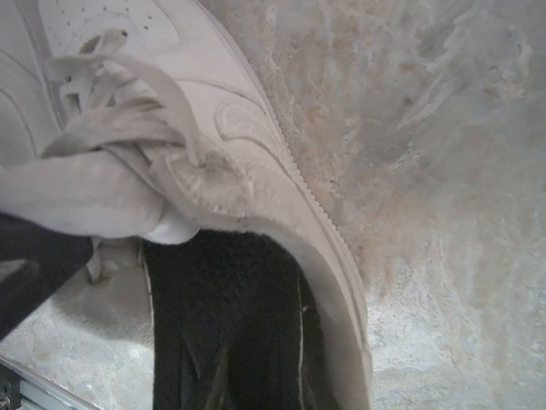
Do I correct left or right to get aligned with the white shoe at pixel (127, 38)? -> Left
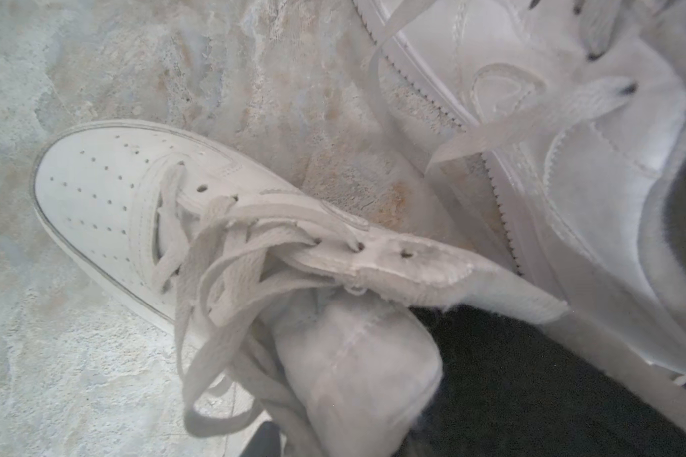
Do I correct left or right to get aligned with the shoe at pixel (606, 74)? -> Right
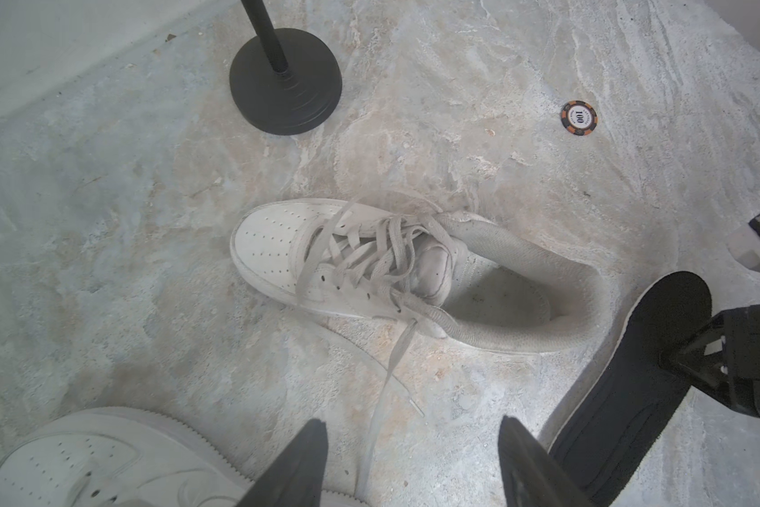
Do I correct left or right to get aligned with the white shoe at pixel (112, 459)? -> Left
